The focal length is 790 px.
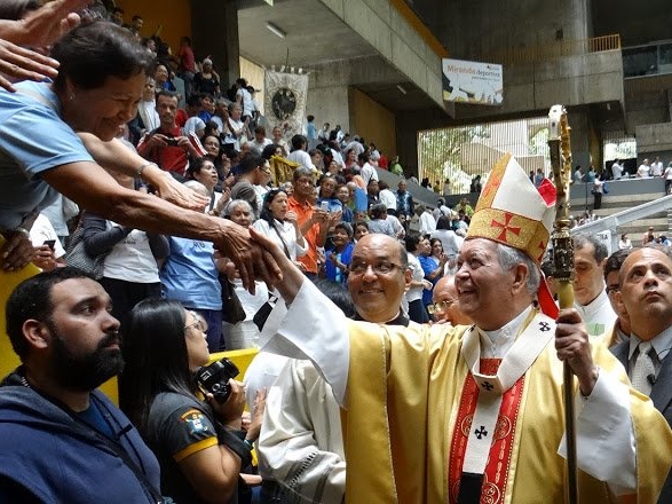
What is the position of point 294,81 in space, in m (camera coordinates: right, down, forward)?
(-0.80, -3.31, 15.37)

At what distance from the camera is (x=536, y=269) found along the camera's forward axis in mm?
2706

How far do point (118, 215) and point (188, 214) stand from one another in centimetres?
19

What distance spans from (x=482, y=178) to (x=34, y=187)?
90.3ft

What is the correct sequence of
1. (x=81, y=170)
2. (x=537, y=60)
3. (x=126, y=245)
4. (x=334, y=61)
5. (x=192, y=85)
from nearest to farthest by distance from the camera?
(x=81, y=170) → (x=126, y=245) → (x=192, y=85) → (x=334, y=61) → (x=537, y=60)

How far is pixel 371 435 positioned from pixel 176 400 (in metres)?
0.75

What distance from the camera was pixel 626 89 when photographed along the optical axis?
31.3 m

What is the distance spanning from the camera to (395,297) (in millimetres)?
3318

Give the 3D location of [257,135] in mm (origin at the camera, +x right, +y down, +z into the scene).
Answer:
(-1142, -1681, 11431)

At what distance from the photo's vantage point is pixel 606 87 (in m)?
27.3

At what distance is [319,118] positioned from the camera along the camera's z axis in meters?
23.4

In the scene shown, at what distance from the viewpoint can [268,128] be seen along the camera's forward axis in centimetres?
1528

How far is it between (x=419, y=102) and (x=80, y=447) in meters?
25.5

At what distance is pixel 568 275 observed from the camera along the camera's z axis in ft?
7.50

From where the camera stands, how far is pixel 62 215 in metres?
4.41

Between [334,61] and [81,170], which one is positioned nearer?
[81,170]

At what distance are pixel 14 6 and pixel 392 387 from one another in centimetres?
173

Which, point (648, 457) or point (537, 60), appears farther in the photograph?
point (537, 60)

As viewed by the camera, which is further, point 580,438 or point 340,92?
point 340,92

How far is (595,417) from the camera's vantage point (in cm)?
227

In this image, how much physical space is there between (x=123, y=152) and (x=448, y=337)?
1.35 m

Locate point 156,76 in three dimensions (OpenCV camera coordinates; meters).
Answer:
(-1.96, -1.91, 8.61)

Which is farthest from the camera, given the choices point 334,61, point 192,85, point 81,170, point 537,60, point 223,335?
point 537,60
